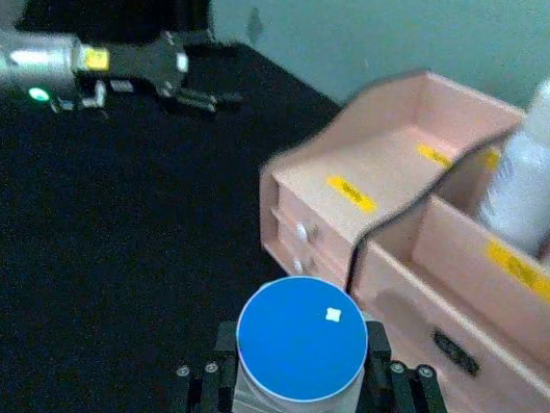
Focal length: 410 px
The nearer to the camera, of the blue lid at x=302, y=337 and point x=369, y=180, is the blue lid at x=302, y=337.
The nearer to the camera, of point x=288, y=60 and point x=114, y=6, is point x=288, y=60.
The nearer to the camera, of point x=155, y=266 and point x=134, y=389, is point x=134, y=389.
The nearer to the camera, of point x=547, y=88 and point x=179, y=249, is point x=547, y=88.
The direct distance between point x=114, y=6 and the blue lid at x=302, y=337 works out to 922 millimetres.
